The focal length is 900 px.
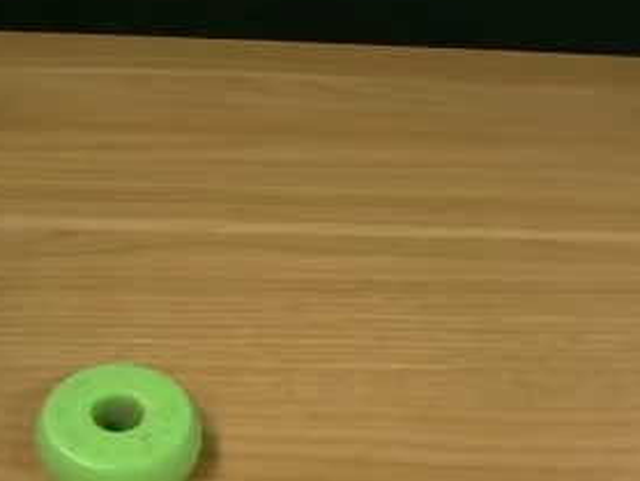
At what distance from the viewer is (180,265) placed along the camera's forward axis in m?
0.384

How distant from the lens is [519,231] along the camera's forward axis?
0.443m

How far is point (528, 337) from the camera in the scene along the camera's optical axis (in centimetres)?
37.5

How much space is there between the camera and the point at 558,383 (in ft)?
1.161

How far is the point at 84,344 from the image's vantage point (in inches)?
13.16

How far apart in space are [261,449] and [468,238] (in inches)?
6.74

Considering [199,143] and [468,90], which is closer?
[199,143]

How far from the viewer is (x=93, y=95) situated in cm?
51.0

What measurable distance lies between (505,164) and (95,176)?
21.7cm

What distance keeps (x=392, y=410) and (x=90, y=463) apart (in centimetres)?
11.6

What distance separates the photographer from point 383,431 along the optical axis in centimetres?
32.0

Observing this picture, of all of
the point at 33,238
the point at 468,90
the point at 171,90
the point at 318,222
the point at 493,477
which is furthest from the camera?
the point at 468,90

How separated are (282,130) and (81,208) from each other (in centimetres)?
13.5

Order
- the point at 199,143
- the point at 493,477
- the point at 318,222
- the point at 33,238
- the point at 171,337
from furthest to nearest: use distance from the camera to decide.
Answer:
the point at 199,143, the point at 318,222, the point at 33,238, the point at 171,337, the point at 493,477

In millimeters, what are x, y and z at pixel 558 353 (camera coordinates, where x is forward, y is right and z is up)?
(369, 93, -45)

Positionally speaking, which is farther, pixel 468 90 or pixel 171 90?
pixel 468 90

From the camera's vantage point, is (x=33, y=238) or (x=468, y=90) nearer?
(x=33, y=238)

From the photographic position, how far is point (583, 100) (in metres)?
0.578

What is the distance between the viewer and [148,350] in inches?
13.27

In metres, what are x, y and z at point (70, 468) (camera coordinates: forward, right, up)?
(0.263, -0.076, -0.069)

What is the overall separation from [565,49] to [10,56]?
412 mm

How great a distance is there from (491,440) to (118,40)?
0.378m

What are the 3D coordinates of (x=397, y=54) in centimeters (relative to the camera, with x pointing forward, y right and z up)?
(60.8, 4.9, 12.3)
